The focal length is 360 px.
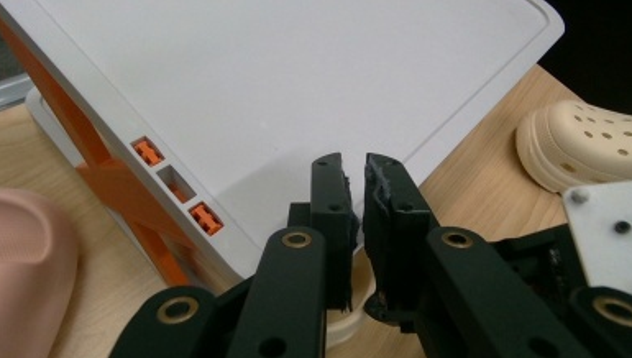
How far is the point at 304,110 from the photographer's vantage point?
0.128 metres

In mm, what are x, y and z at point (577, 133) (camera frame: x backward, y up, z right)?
(-344, 44, 255)

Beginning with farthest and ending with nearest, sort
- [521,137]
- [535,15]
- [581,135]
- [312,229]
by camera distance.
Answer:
[521,137] → [581,135] → [535,15] → [312,229]

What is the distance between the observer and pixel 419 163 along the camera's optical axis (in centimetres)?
12.7

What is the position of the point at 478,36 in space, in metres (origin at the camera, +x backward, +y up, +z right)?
(-0.179, 0.072, 0.082)

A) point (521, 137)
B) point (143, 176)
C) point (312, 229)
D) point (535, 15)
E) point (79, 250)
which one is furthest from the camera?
point (521, 137)

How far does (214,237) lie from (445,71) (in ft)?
0.406

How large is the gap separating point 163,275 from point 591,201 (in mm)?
225

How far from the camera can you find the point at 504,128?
1.370 feet

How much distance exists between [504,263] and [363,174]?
1.99 inches

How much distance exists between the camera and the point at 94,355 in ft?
0.701

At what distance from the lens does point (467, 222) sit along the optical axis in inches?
13.18

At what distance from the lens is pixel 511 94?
45.6 cm

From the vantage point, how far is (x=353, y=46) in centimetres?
15.1

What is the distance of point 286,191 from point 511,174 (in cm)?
35.0

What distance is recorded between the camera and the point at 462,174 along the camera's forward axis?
0.363 metres

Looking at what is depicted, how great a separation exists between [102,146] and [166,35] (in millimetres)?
72

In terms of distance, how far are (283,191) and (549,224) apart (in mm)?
356

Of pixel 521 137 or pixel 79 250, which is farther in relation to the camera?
pixel 521 137

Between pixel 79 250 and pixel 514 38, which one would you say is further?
pixel 79 250

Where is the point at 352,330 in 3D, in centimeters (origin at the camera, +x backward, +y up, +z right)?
(-25.9, -11.1, 2.6)

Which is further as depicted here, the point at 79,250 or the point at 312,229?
the point at 79,250

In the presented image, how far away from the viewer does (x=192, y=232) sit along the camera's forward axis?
98 mm
